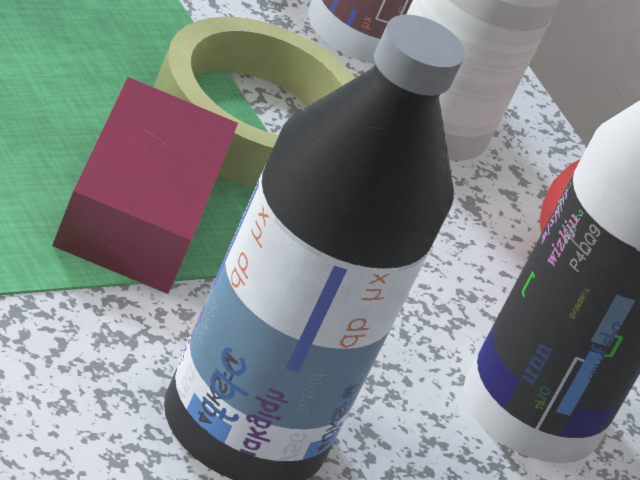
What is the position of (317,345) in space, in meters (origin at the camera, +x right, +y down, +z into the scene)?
(-0.001, 0.039, 1.005)

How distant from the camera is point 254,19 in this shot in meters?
1.30

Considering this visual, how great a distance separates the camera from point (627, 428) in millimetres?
1161

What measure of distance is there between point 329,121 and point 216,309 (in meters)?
0.10

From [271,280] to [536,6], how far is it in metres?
0.28

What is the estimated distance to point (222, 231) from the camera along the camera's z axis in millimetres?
1164

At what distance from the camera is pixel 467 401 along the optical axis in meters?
1.14

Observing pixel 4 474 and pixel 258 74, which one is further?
pixel 258 74

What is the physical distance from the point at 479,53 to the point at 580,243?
0.616 ft

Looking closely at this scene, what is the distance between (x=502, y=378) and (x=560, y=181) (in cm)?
13.3

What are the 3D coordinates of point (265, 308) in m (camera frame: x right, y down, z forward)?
(-0.020, 0.025, 1.002)

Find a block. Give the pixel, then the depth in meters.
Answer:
(145,185), 1.117 meters

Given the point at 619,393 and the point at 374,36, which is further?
the point at 374,36

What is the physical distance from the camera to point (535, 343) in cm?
109.6

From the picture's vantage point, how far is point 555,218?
108.4cm

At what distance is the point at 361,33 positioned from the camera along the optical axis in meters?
1.30

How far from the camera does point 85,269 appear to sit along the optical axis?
1.11 meters

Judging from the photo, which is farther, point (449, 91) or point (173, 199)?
point (449, 91)
